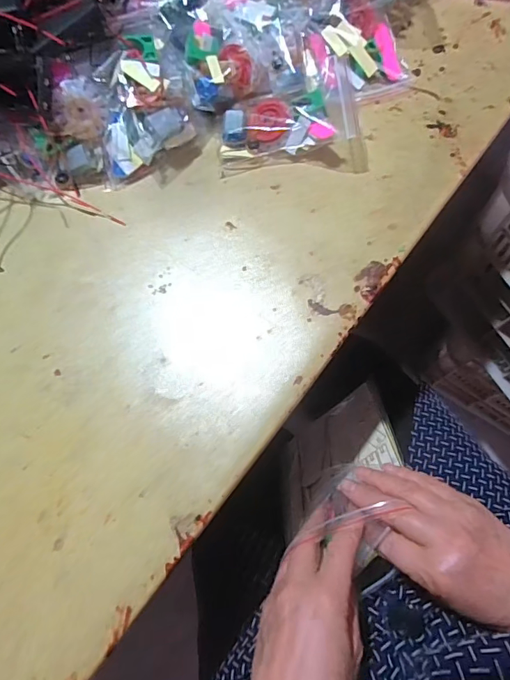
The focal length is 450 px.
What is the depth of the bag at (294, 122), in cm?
36.2
